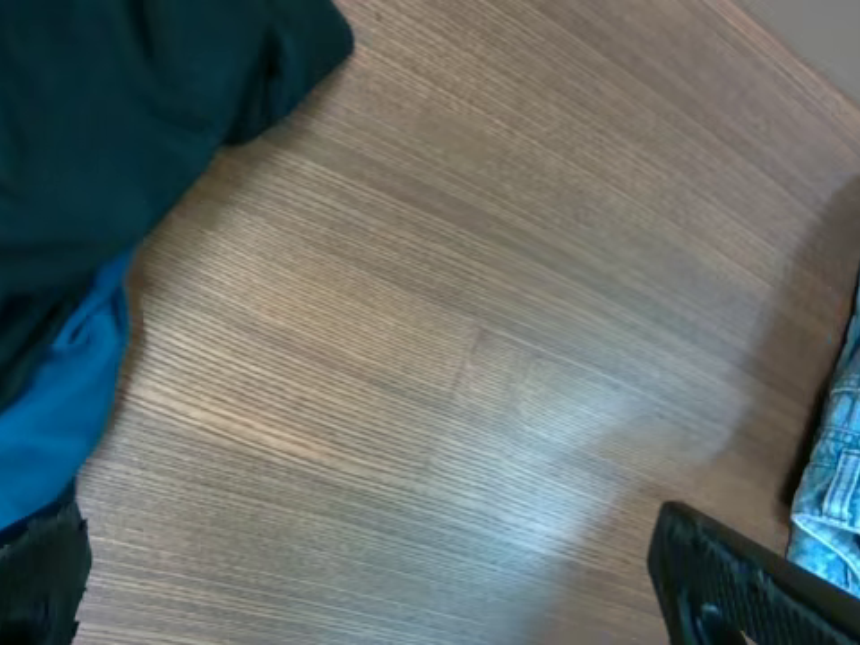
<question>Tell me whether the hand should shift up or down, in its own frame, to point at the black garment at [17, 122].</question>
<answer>up</answer>
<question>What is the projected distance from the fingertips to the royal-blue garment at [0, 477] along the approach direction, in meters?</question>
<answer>0.090 m</answer>
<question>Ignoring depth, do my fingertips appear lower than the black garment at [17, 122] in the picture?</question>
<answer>yes</answer>
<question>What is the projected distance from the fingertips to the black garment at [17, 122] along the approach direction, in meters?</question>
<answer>0.118 m</answer>
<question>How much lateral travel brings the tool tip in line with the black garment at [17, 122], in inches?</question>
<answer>4.4 in to the left</answer>
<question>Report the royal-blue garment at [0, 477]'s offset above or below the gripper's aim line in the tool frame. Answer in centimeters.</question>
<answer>6.8 cm down</answer>
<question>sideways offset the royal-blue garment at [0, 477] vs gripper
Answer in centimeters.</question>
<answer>13.3 cm to the left</answer>
